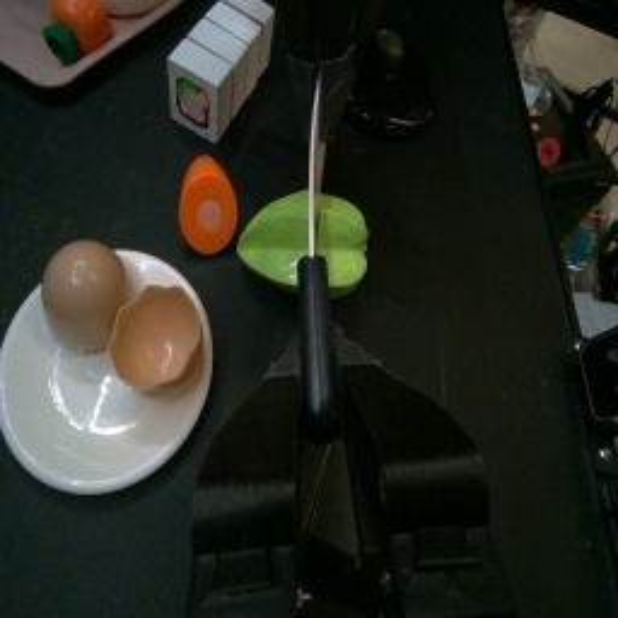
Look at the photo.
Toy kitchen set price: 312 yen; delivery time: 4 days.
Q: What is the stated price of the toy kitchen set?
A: The stated price of the toy kitchen set is 312 yen.
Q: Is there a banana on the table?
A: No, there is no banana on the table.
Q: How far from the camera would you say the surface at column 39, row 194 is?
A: Approximately 25.0 cm.
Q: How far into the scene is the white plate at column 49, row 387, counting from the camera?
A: The depth is 19.9 cm.
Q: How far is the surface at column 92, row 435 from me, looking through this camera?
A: Maybe 19.6 cm.
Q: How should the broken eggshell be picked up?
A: Gently, with very light pressure.
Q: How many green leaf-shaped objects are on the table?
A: One green object.
